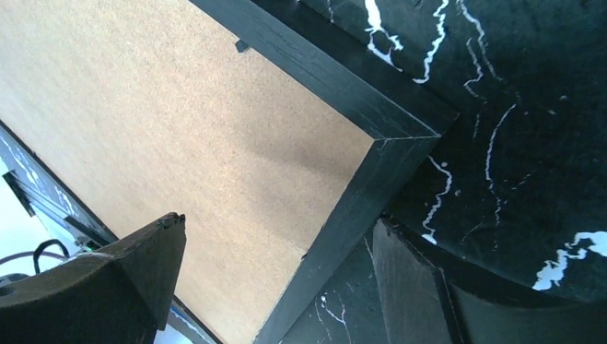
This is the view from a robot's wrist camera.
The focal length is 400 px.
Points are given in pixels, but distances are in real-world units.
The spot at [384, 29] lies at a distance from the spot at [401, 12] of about 0.7 cm.
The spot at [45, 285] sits 7.8 cm from the camera.
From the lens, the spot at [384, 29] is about 11.7 cm away.
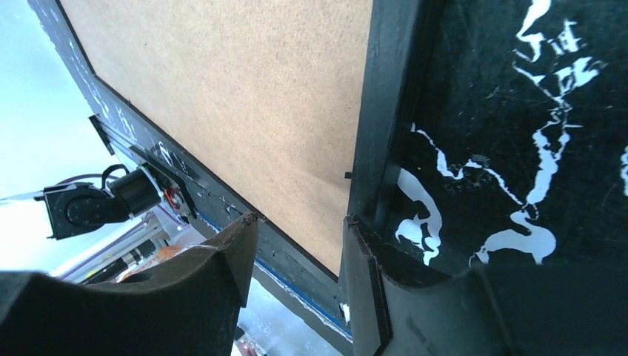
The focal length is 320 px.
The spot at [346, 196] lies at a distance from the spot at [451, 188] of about 5.8 cm.
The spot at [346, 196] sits 17.0 cm from the camera.
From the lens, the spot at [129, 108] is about 38.2 cm away.
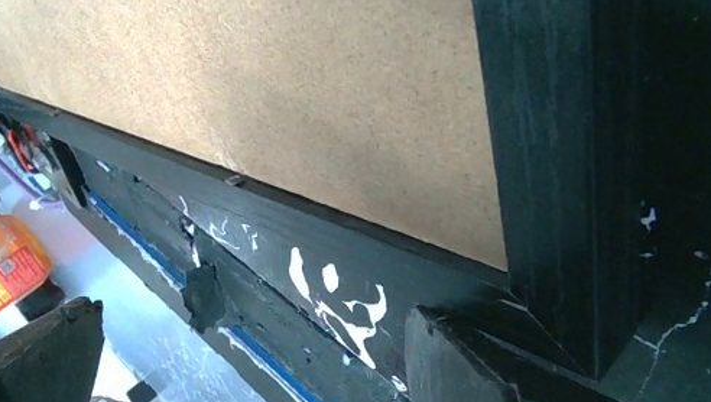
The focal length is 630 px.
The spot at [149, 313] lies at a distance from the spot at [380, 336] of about 29.4 cm.
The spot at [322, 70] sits 12.8 cm from the camera.
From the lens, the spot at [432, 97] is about 11.1 cm away.
